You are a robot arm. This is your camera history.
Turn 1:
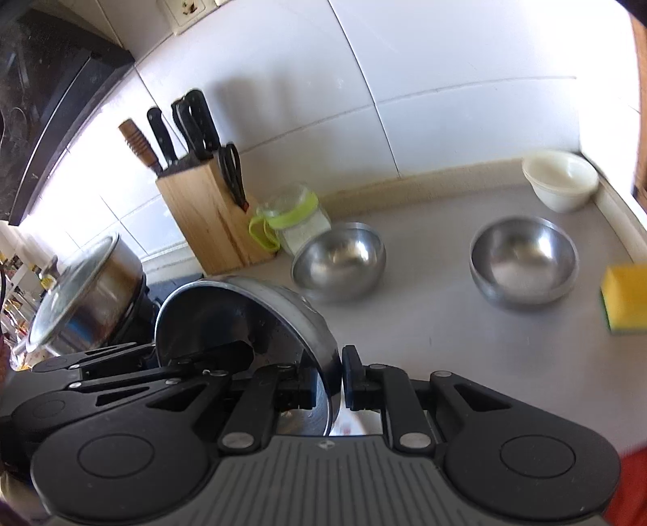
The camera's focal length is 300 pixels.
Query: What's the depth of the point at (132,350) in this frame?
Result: around 17.5 cm
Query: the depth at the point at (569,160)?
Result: around 30.5 cm
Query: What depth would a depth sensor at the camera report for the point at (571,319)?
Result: around 22.4 cm
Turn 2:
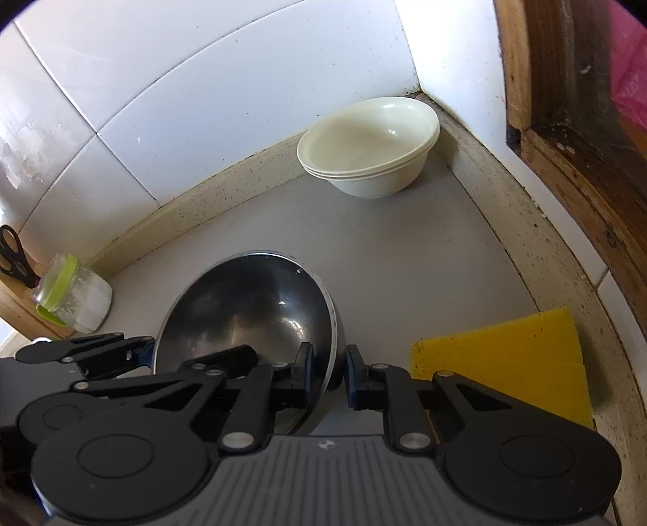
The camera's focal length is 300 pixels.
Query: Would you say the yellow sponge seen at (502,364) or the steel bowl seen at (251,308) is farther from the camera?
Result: the steel bowl
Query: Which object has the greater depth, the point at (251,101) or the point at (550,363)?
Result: the point at (251,101)
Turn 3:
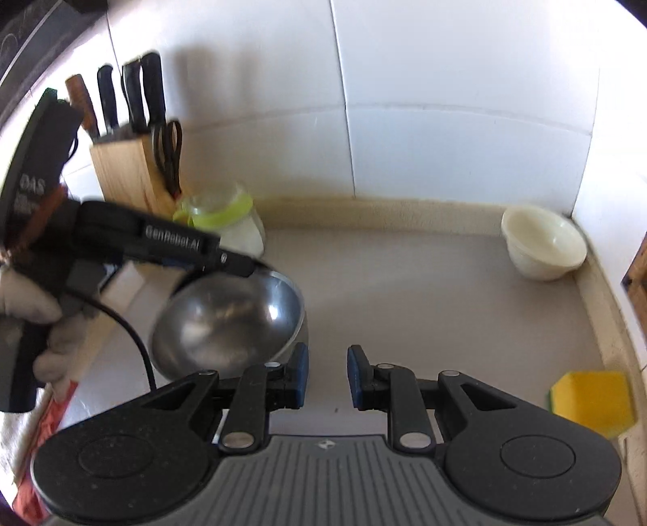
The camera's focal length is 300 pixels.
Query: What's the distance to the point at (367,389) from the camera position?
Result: around 9.1 cm
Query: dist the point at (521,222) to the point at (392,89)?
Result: around 22.9 cm
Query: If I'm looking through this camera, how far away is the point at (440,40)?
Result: around 22.7 cm
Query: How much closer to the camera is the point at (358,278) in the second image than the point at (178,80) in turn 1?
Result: 15.6 cm
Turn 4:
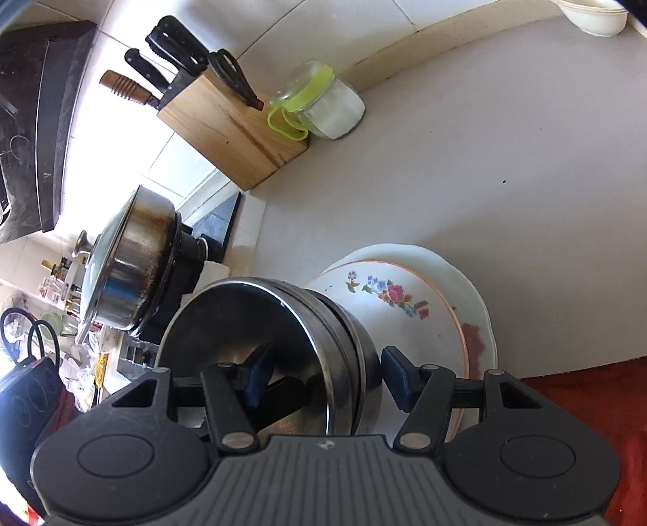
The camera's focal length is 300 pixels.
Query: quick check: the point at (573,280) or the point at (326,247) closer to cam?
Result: the point at (573,280)
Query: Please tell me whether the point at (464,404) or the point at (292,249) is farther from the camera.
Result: the point at (292,249)
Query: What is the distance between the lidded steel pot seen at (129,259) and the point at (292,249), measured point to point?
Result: around 25.2 cm
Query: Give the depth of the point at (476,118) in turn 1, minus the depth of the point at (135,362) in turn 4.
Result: -24.0 cm
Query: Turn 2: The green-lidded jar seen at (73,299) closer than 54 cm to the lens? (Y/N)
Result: Y
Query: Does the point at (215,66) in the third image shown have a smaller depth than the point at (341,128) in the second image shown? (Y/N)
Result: N
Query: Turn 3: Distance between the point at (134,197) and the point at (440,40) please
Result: around 43.0 cm
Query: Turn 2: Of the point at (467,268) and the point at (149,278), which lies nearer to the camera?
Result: the point at (467,268)
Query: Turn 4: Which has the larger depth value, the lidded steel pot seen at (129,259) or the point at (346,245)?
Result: the lidded steel pot seen at (129,259)
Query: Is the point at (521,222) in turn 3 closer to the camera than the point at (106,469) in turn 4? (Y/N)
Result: N
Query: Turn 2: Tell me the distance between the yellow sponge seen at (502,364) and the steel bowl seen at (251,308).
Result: around 13.7 cm
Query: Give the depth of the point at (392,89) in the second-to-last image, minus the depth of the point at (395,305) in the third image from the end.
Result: 10.3 cm
